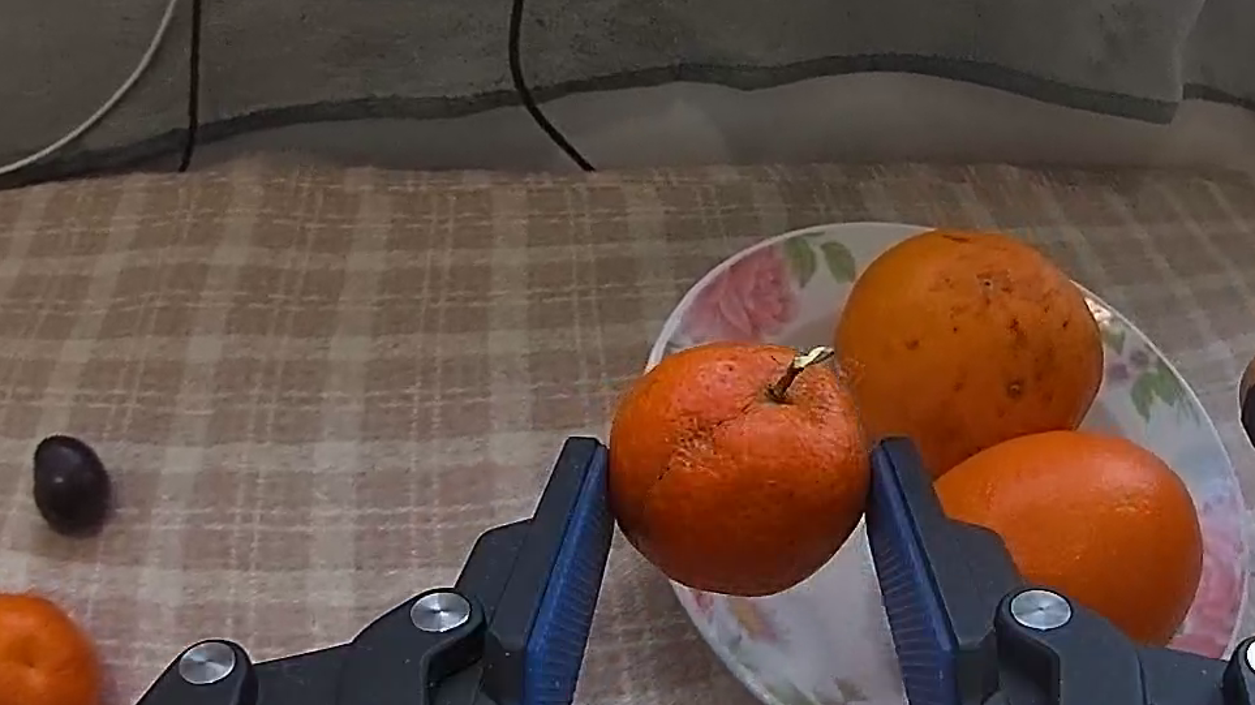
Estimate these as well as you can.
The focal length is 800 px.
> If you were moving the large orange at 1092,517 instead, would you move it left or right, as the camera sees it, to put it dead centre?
Left.
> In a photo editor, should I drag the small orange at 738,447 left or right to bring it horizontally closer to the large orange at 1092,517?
Right.
